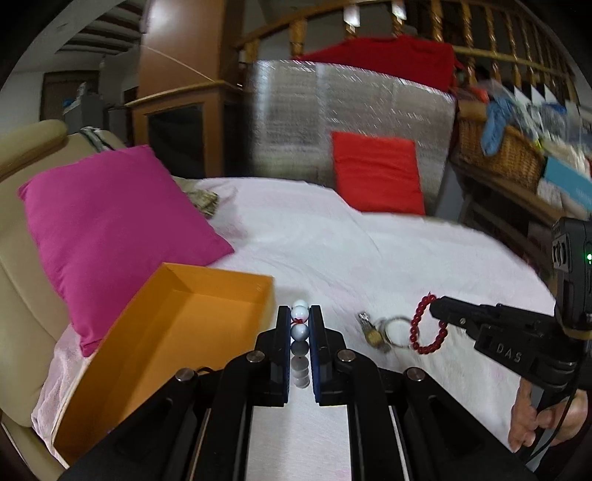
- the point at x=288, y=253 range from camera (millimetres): 509
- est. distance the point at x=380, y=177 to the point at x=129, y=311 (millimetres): 921
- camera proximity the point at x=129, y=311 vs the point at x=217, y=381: point at x=217, y=381
